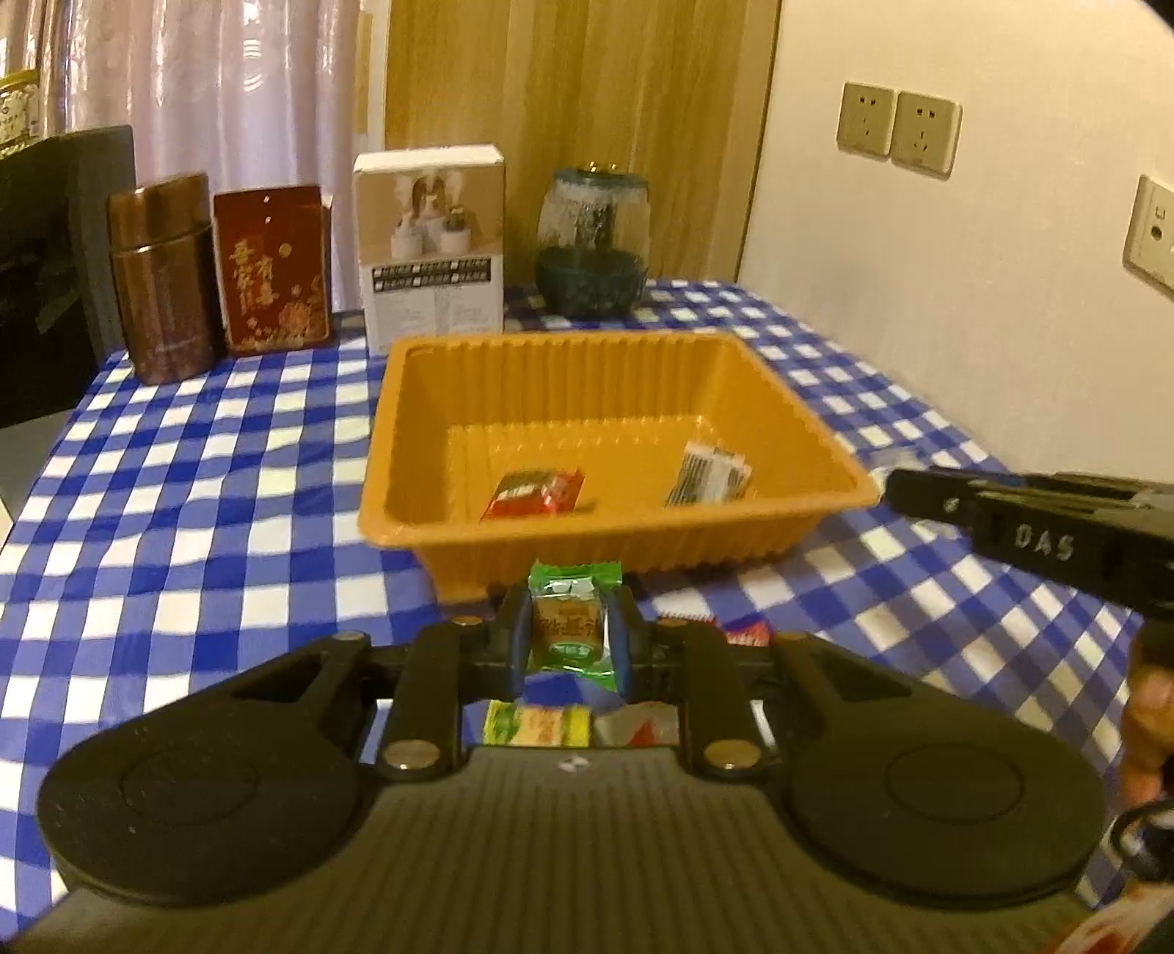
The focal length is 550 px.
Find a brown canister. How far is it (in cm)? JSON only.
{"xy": [166, 279], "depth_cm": 37.4}
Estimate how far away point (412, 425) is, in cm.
33.4
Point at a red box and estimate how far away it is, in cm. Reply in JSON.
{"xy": [276, 268], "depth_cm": 43.3}
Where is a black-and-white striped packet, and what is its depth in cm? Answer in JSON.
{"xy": [709, 474], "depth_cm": 34.5}
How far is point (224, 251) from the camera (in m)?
0.40
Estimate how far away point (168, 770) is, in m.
0.04
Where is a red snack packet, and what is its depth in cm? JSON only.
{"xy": [534, 494], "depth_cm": 30.2}
